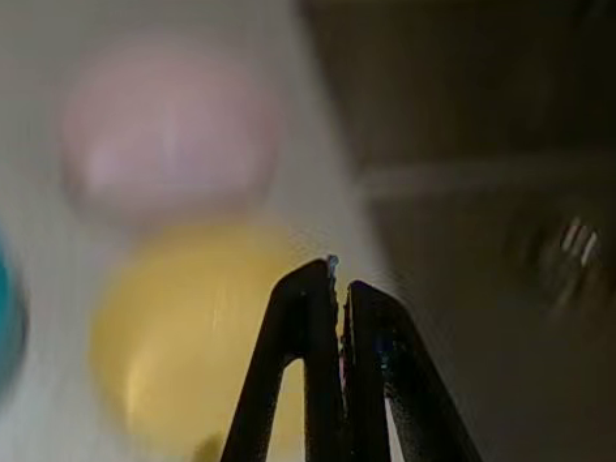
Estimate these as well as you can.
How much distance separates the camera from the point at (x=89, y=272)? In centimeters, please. 44.0 cm
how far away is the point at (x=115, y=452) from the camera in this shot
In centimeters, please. 37.9 cm
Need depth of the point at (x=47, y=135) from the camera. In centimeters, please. 49.8 cm
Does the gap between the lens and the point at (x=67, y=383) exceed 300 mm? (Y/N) Y
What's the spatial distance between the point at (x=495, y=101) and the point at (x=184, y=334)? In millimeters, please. 410 mm
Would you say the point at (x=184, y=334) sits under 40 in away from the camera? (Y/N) Y
